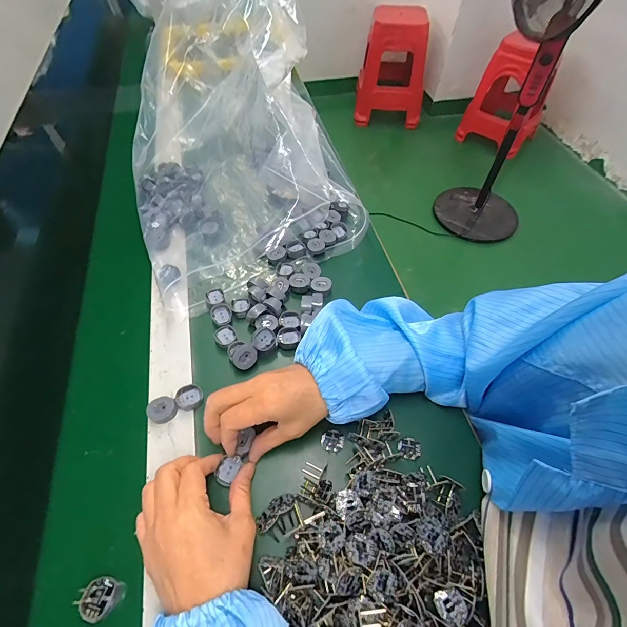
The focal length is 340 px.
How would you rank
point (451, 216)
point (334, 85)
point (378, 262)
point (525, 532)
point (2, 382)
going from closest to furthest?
point (525, 532)
point (378, 262)
point (2, 382)
point (451, 216)
point (334, 85)

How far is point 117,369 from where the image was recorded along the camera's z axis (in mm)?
423

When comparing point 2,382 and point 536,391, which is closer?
point 536,391

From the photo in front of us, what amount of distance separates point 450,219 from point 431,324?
1386mm

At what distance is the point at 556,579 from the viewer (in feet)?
0.79

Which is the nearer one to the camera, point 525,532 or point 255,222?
point 525,532

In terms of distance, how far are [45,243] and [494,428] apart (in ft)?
3.96

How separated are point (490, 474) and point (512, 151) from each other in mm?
2034

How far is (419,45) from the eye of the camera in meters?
1.71

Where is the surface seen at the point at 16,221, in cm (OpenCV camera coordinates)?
(-80.6, -24.8, 93.4)

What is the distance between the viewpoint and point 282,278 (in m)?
0.47

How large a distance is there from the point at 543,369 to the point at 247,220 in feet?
1.48

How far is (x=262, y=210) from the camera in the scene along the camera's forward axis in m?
0.58

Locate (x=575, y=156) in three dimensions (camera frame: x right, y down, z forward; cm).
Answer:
(134.2, -80.3, 176.5)

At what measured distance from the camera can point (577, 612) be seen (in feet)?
0.73

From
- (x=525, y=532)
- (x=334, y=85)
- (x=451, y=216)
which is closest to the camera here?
(x=525, y=532)

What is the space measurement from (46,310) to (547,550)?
43.93 inches

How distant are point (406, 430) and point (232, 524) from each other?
20.9 cm

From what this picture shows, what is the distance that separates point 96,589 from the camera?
29.5 cm

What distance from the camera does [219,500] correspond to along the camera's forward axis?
0.33m

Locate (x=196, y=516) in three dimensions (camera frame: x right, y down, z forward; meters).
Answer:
(-0.092, 0.159, 0.270)

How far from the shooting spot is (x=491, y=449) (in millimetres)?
337

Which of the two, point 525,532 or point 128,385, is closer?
point 525,532
